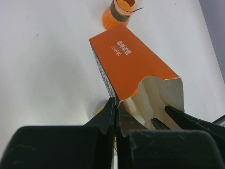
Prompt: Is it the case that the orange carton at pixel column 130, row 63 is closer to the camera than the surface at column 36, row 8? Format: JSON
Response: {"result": true}

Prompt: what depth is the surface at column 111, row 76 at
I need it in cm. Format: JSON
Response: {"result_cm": 13.7}

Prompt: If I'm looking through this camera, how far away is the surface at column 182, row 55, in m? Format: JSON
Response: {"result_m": 0.558}

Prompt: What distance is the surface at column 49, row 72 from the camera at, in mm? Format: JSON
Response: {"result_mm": 414}

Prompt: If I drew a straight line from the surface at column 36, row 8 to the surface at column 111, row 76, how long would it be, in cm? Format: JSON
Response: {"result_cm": 41.9}

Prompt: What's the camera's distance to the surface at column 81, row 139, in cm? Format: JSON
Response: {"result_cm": 3.2}

